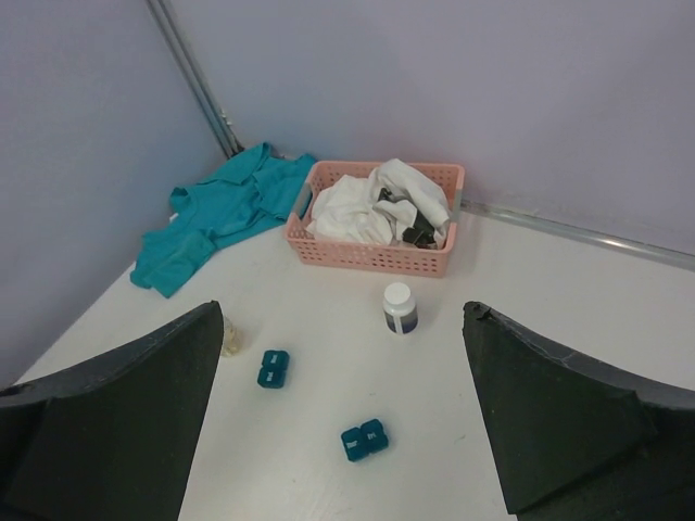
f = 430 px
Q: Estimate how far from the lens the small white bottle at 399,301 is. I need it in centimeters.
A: 61.8 cm.
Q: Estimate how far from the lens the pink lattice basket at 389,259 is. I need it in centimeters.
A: 72.1 cm.
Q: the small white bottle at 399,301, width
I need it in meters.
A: 0.047 m.
